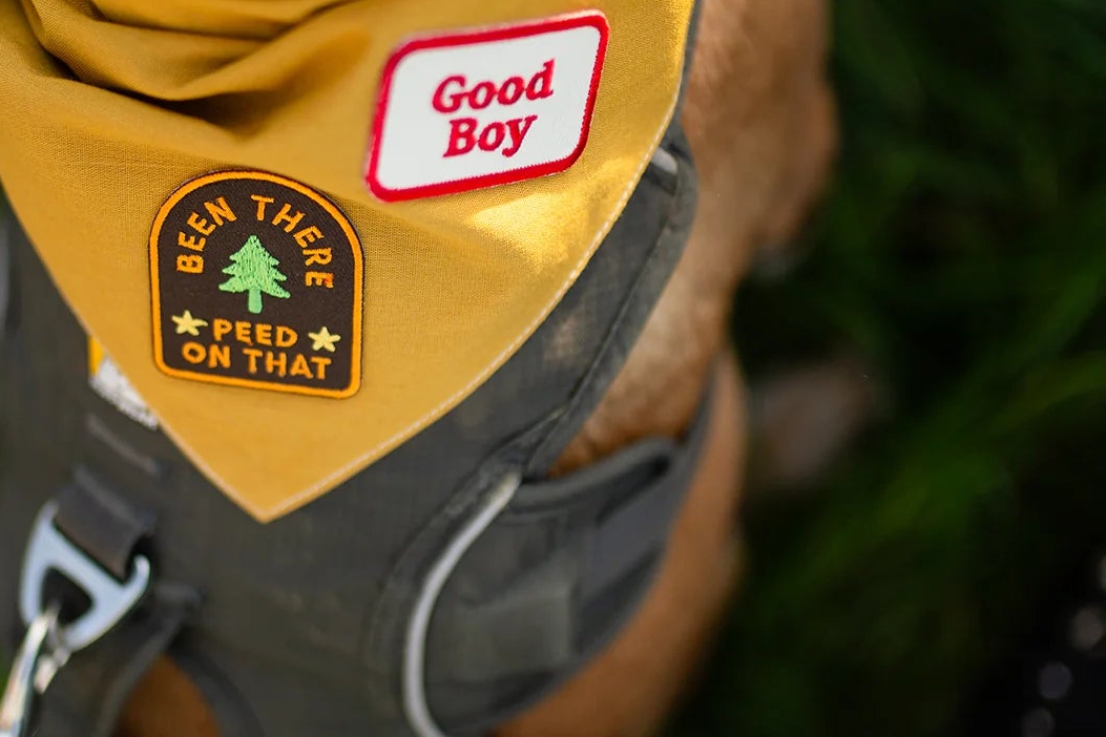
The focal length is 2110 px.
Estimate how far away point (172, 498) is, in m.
0.612
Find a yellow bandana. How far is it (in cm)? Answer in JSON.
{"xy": [322, 113], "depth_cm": 53.4}
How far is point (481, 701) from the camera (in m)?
0.646
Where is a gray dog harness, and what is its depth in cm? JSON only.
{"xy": [336, 622], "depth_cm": 61.1}
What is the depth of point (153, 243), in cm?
56.7
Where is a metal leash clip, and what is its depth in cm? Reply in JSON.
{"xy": [20, 689], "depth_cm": 62.6}
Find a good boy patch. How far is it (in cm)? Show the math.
Pixel: (484, 106)
Edges: (369, 158), (604, 51)
Apparent size = sqrt((604 - 369)**2 + (158 - 51)**2) = 258 px
Real size ~ 6.6 cm
Distance = focal length * real size / apparent size = 2110 * 6.6 / 258 = 54.0 cm
